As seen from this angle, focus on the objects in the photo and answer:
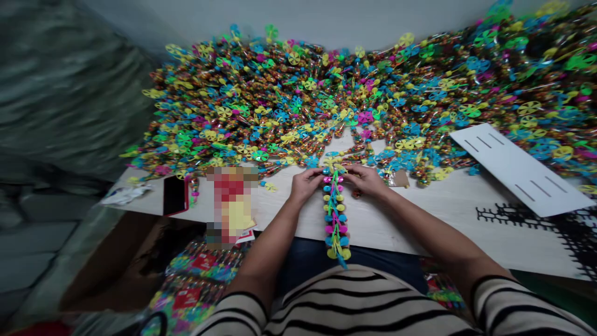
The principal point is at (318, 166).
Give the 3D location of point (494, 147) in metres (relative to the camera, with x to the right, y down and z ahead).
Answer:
(0.464, -0.067, 0.391)

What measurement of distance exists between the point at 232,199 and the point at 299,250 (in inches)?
12.15

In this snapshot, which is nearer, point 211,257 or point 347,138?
point 347,138

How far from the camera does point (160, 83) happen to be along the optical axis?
0.553 meters

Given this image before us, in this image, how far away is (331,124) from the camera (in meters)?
0.506

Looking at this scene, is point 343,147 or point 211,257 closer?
point 343,147

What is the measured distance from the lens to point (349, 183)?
0.414 metres

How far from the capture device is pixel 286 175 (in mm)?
458

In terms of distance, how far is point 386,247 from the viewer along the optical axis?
349 millimetres

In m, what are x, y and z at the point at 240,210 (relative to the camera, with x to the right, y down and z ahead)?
(-0.268, 0.197, 0.509)

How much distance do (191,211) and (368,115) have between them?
67.2cm

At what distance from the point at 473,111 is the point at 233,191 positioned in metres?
0.799

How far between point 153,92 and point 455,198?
1060 millimetres

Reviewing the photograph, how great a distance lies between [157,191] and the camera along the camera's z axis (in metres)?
0.504

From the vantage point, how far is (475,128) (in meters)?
0.417

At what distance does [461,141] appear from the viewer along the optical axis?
1.341 ft

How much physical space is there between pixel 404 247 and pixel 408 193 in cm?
16.7

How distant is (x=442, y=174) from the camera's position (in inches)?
15.67

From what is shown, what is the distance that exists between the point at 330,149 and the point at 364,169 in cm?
16.3

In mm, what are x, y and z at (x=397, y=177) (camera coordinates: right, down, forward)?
(221, 41, 417)
